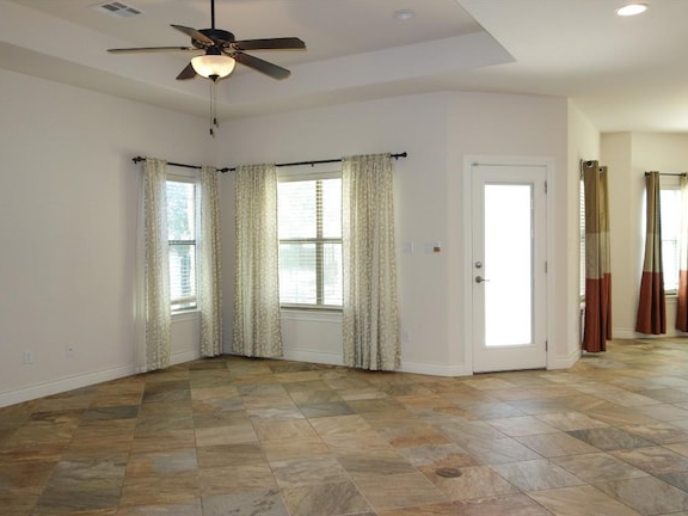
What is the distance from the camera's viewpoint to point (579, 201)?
22.0 ft

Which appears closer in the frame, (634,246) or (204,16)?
(204,16)

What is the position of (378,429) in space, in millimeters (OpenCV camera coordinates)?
(250, 1257, 4354)

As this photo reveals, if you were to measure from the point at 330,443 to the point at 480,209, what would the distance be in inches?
117

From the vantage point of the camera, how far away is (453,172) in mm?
5882

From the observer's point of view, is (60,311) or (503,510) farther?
(60,311)

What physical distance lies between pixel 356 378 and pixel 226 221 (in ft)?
8.43

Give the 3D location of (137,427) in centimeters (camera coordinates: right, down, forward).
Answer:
(-155, 127, 448)

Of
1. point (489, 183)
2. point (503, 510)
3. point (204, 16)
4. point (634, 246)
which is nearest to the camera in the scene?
point (503, 510)

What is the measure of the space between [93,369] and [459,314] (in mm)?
3633

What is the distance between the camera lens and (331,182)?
6559mm

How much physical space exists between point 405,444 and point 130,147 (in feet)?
13.7

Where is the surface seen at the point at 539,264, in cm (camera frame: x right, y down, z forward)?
(202, 7, 612)

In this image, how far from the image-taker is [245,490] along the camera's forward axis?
11.0 ft

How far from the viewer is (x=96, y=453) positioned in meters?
3.95

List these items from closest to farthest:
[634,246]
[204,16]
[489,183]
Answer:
[204,16]
[489,183]
[634,246]

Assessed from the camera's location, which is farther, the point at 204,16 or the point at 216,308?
the point at 216,308

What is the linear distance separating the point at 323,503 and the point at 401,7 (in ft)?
11.7

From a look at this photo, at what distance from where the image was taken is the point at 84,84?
5514 millimetres

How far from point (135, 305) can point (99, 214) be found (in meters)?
1.01

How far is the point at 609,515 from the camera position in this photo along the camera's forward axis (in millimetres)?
2979

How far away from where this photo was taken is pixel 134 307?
243 inches

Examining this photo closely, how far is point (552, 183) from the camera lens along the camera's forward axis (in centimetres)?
611
